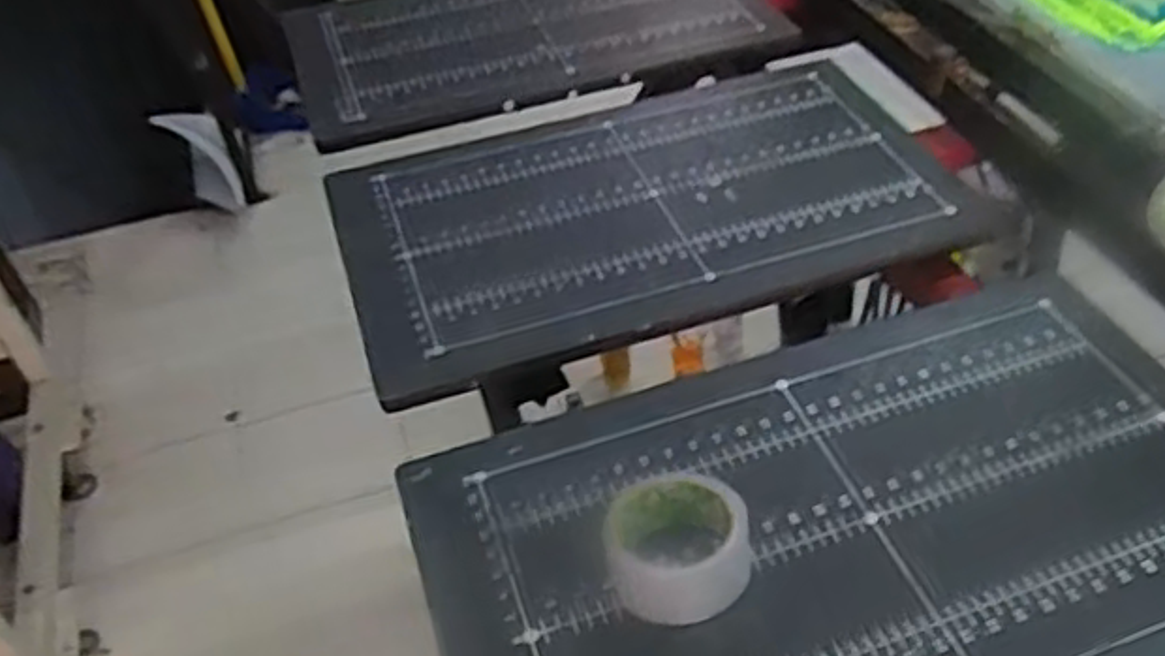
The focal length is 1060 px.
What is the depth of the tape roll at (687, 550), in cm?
72.7
